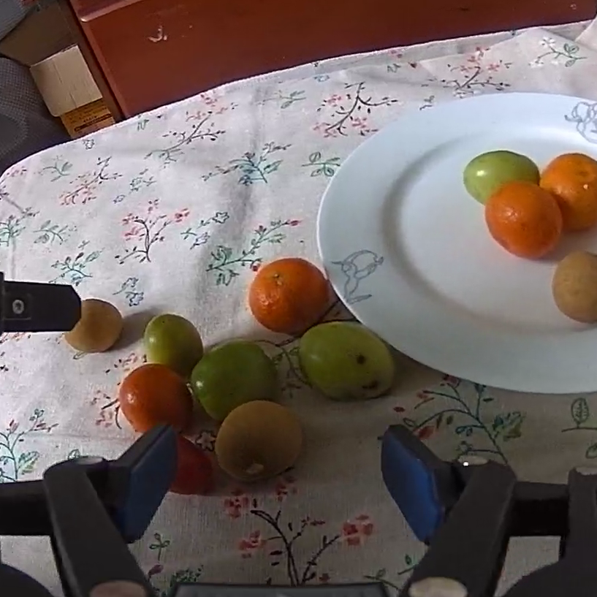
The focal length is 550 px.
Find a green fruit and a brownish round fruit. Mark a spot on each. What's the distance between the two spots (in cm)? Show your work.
Green fruit: at (347, 362), depth ≈ 18.9 cm
Brownish round fruit: at (257, 440), depth ≈ 17.9 cm
Difference in the image plane ≈ 4.0 cm
Depth difference = 18.9 − 17.9 = 1.0 cm
Distance = √(difference in the image plane² + depth difference²) = √(4.0² + 1.0²) = 4.1 cm
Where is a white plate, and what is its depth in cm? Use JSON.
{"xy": [412, 259], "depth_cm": 23.5}
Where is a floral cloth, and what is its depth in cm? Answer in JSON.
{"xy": [156, 213], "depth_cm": 33.5}
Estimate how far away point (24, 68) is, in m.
0.548
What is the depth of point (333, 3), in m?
0.352
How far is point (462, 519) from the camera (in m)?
0.072
